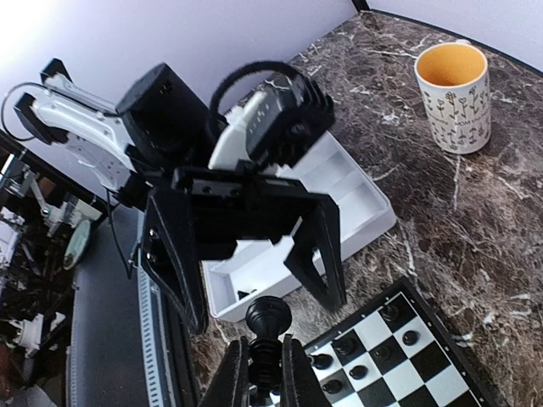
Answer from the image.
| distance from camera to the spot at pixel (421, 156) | 35.5 centimeters |
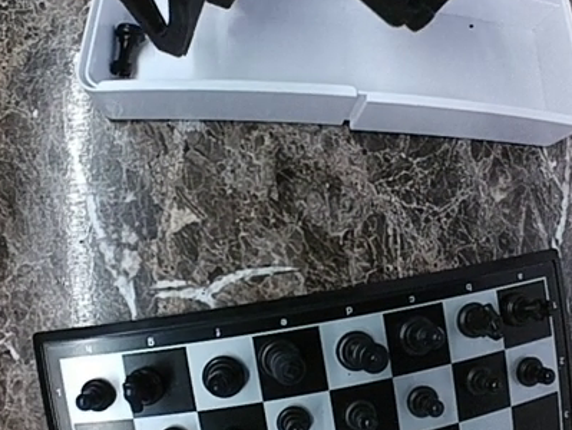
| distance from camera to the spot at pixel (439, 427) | 22.1 centimeters |
